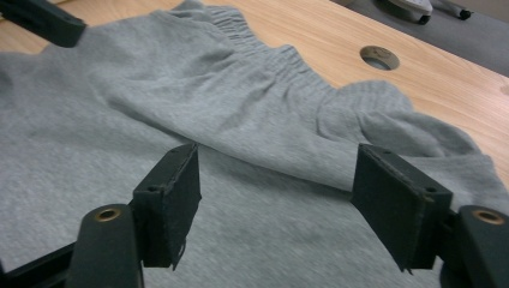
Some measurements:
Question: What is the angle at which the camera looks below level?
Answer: 54 degrees

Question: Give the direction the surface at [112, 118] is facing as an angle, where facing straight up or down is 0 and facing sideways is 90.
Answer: 13 degrees

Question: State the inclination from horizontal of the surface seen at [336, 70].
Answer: 0 degrees

